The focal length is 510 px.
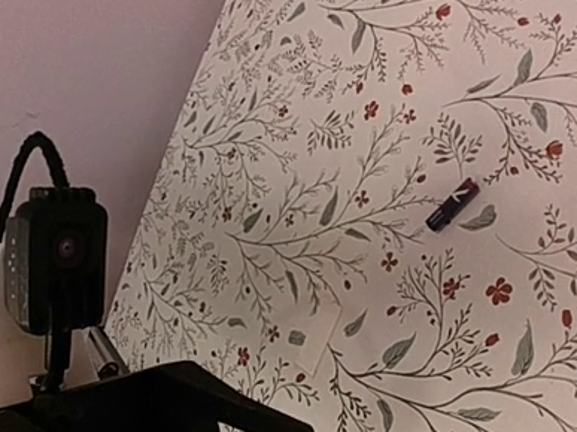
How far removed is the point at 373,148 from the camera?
410 millimetres

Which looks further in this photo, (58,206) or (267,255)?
(267,255)

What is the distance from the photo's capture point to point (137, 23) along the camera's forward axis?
0.719 metres

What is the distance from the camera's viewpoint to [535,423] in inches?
9.63

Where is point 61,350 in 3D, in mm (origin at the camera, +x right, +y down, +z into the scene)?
(-85, 51, 175)

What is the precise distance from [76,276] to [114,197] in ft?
1.993

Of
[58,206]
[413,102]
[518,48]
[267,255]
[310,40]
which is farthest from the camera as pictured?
[310,40]

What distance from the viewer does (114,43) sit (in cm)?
70.5

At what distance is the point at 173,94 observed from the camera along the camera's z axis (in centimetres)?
77.5

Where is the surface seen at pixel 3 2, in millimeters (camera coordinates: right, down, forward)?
(-394, -310, 598)

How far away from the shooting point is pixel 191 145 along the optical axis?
67.4cm

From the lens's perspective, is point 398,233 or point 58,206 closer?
point 58,206

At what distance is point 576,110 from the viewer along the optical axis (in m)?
0.278

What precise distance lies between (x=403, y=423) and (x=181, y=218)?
0.409m

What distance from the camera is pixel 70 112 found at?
689 millimetres

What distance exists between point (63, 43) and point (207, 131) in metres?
0.263

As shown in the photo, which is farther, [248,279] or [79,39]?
[79,39]

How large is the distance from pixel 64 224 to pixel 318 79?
14.50 inches

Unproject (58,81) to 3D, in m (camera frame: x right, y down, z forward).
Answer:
(-0.329, -0.200, 0.670)

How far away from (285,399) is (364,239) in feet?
0.480

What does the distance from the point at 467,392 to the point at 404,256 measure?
10.7cm

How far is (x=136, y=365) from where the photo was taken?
62.4 cm

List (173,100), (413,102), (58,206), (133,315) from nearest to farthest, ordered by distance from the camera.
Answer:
(58,206) < (413,102) < (133,315) < (173,100)
